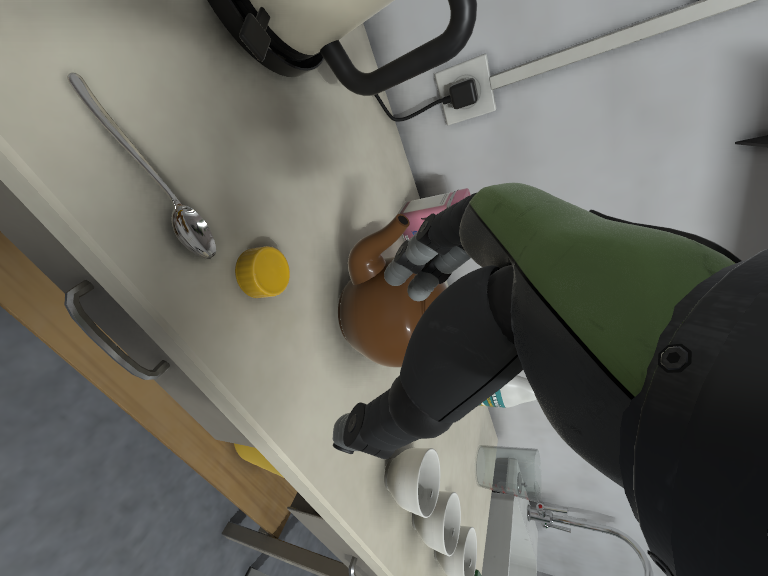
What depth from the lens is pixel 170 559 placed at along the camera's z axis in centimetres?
102.1

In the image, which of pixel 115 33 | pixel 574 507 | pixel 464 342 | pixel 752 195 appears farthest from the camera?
pixel 574 507

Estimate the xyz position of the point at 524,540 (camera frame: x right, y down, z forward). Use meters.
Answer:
(0.522, 0.938, 1.315)

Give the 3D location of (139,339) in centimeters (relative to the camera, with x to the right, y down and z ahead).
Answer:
(-23.7, 5.0, 34.3)

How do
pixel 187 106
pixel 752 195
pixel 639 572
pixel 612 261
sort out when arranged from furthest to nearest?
pixel 639 572, pixel 752 195, pixel 187 106, pixel 612 261

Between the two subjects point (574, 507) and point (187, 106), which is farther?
point (574, 507)

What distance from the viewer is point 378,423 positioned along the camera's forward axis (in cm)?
12.0

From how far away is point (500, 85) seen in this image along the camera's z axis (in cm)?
55.4

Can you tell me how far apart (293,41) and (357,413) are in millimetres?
371

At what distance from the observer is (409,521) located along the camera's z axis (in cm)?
57.4

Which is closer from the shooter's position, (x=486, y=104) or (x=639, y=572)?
(x=486, y=104)

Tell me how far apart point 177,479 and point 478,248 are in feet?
4.210

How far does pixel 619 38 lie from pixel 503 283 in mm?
586

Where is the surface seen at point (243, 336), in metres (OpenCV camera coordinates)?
(-0.127, 0.044, 0.321)

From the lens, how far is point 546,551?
1595 millimetres

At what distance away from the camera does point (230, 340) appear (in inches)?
12.15

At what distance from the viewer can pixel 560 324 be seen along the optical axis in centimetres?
6.4

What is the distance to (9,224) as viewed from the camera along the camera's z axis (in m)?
0.288

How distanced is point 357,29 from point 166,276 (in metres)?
0.496

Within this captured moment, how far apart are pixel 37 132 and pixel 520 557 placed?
6.046 ft

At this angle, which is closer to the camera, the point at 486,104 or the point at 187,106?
the point at 187,106

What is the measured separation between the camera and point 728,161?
52.4cm

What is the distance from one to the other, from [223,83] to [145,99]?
3.26 inches
